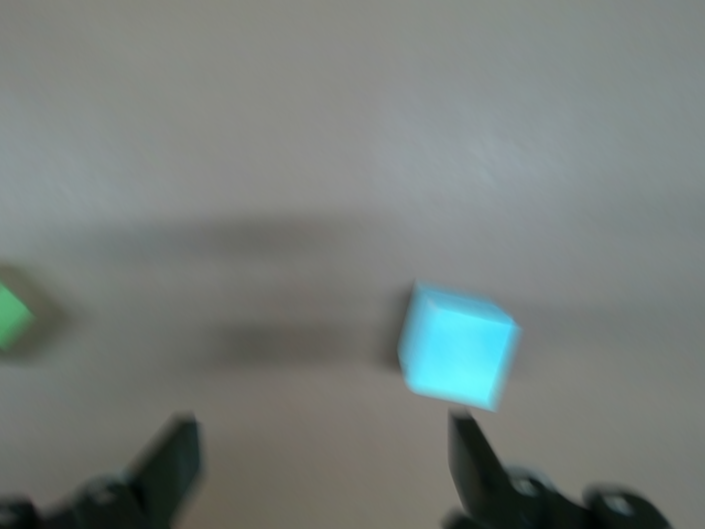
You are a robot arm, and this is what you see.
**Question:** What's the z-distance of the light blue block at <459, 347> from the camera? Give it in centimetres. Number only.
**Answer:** 28.0

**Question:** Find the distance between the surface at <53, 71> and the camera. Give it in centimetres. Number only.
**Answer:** 31.3

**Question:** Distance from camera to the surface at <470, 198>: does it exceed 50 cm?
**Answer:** No

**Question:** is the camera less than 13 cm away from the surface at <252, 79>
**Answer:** No

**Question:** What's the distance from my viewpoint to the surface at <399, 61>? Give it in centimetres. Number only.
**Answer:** 30.5

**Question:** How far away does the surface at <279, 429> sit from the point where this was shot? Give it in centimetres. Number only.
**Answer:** 35.5

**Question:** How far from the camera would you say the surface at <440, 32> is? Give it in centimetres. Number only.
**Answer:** 30.1

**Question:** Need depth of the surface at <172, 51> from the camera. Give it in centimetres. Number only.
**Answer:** 30.8

